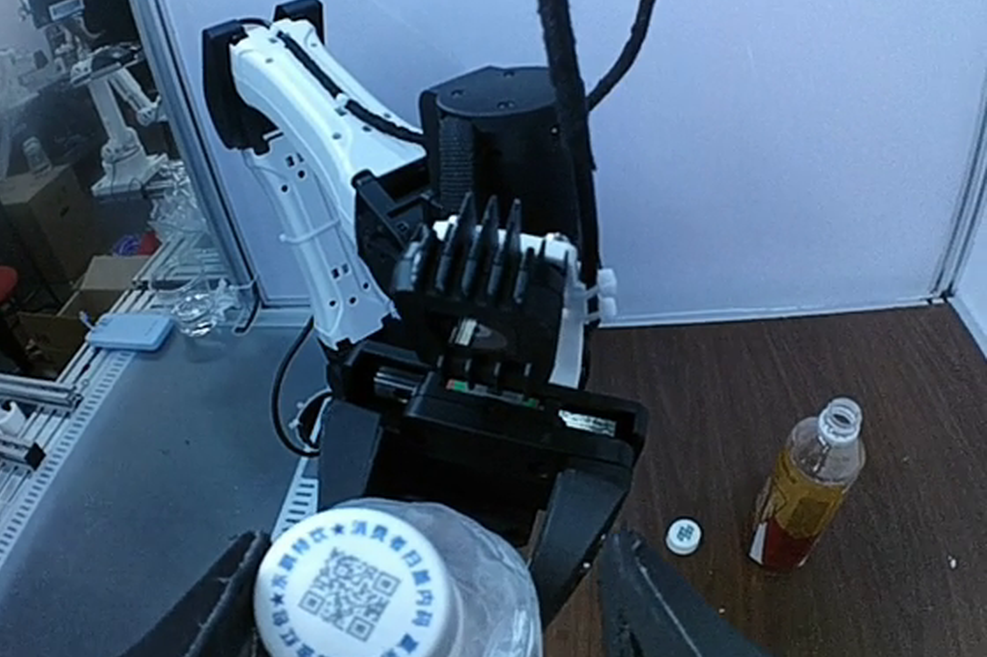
Would a rightward swipe starting at the bottle at column 820, row 462, as seen by the camera, head toward the white cap at column 355, row 587?
A) no
B) yes
A) no
If the arm carries something sideways from the bottle at column 820, row 462 to the white cap at column 355, row 587, which direction does it move across the picture, right or left?
A) right
B) left
B) left
